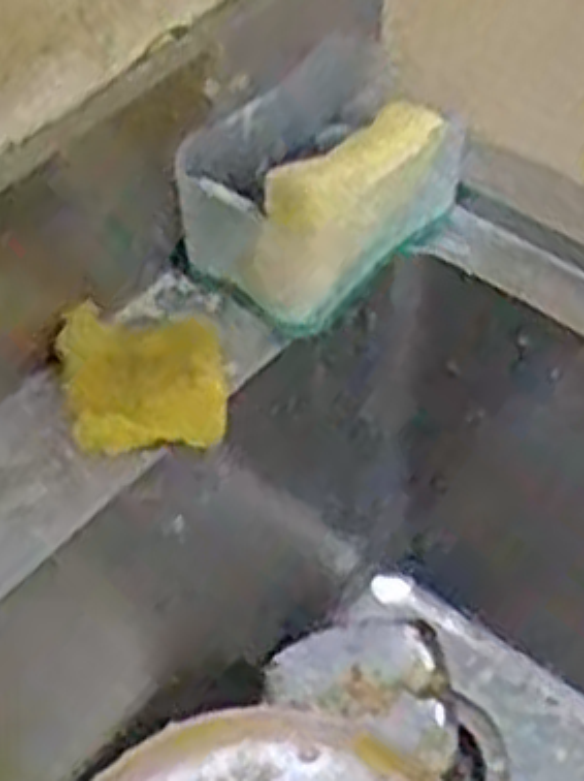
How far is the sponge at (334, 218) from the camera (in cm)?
69.2
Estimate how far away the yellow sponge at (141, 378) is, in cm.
67.8
